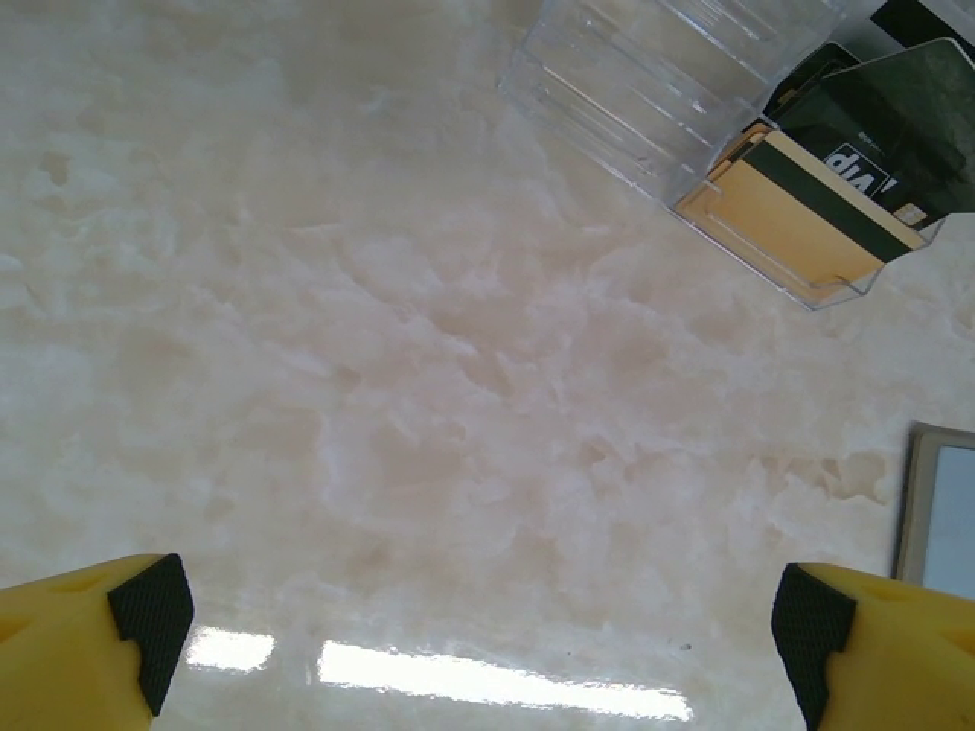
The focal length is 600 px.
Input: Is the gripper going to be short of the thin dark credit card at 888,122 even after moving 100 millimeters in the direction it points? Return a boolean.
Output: True
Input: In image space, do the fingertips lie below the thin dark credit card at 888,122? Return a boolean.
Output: True
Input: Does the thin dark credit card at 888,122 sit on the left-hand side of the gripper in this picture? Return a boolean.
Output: False
